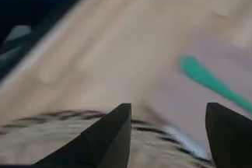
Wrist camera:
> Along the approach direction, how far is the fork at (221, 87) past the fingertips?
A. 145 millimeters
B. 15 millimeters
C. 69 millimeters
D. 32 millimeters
A.
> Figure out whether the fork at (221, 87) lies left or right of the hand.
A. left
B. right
B.
